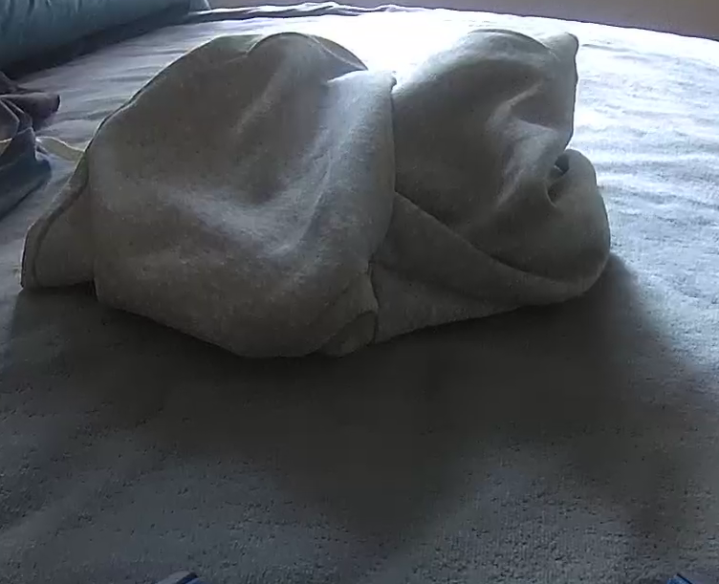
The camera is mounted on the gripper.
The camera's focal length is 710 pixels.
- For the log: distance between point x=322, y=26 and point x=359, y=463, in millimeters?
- 1122 mm
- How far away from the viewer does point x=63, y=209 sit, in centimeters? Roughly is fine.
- 39 cm
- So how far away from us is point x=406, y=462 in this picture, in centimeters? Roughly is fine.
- 26 cm
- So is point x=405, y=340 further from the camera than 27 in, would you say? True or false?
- False
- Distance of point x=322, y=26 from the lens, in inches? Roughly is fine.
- 49 in
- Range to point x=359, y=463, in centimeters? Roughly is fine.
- 26 cm
